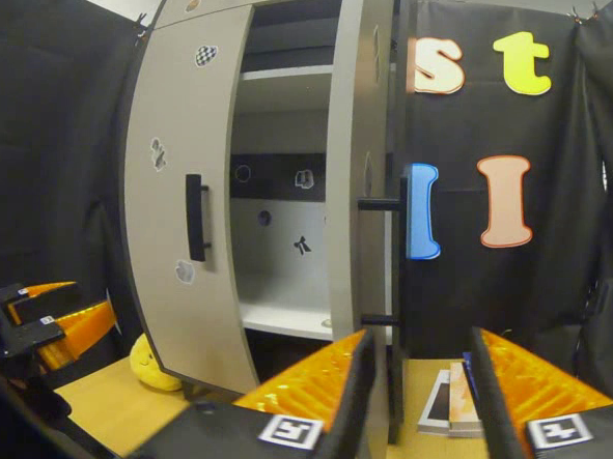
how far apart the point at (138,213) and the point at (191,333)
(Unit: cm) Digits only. 14.0
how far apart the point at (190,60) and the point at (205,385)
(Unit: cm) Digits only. 37.1
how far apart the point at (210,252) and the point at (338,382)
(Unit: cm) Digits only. 20.8
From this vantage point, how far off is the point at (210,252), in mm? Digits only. 286
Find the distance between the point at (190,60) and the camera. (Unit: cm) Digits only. 27.4
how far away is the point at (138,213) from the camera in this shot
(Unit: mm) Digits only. 313
